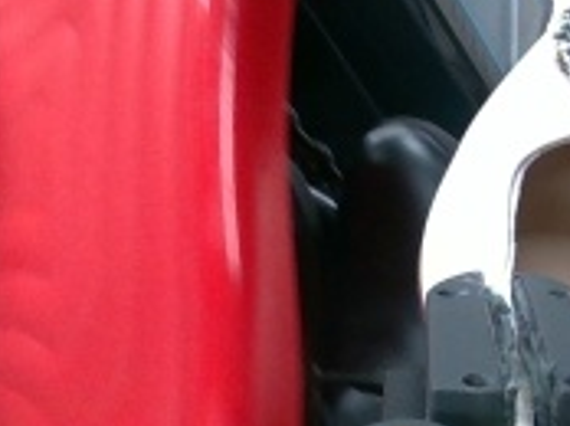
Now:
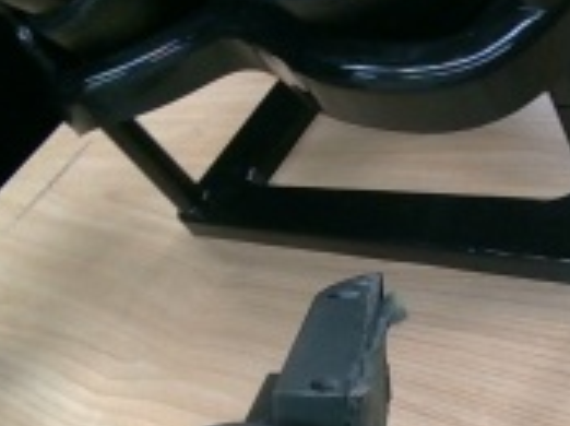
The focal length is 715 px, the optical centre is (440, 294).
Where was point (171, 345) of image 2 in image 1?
out of view
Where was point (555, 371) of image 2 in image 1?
out of view
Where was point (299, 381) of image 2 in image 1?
on the gripper
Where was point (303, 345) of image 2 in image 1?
on the gripper
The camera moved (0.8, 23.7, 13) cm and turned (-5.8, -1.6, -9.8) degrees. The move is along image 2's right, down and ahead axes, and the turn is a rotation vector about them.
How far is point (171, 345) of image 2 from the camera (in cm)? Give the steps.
In image 1: out of view, so can't triangulate
Estimated depth ~ 33.6 cm
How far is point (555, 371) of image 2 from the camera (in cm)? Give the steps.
In image 1: out of view, so can't triangulate
Estimated depth ~ 23.4 cm
